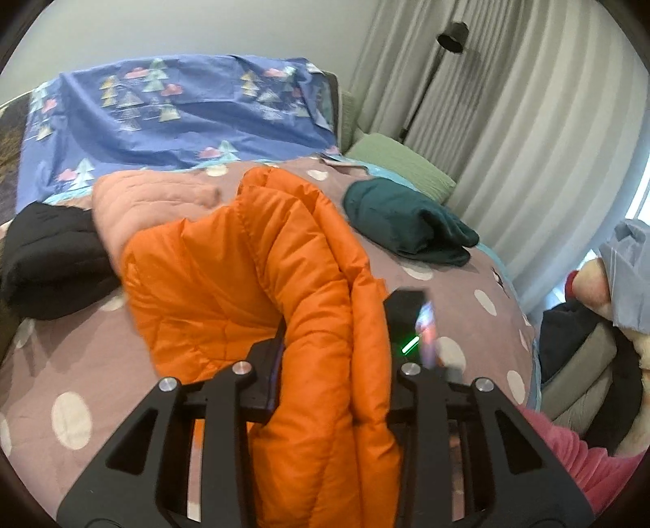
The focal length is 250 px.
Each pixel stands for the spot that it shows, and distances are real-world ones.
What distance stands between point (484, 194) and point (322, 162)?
76.1cm

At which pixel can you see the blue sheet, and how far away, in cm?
(183,109), 71.2 cm

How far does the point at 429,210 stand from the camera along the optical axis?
1.415ft

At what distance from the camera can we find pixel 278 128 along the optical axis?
0.97m

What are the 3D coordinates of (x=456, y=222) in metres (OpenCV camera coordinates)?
(0.292, -0.079, 0.495)

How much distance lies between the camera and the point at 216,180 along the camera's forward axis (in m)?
0.66

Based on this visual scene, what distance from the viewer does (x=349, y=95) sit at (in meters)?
1.18

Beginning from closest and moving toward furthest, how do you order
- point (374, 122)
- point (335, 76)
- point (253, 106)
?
1. point (253, 106)
2. point (335, 76)
3. point (374, 122)

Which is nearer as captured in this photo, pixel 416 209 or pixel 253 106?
pixel 416 209

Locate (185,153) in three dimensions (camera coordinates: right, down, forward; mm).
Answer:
(-507, -381, 753)

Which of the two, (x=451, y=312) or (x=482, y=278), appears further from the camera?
(x=482, y=278)

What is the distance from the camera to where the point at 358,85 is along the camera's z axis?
4.304 feet

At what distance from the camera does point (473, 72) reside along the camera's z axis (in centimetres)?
73.9

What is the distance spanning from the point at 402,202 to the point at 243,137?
0.76 metres

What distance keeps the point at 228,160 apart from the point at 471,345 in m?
0.93

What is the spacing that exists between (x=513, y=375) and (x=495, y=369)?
0.06 metres

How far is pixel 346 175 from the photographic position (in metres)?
0.86

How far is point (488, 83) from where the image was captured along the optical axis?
0.71 meters
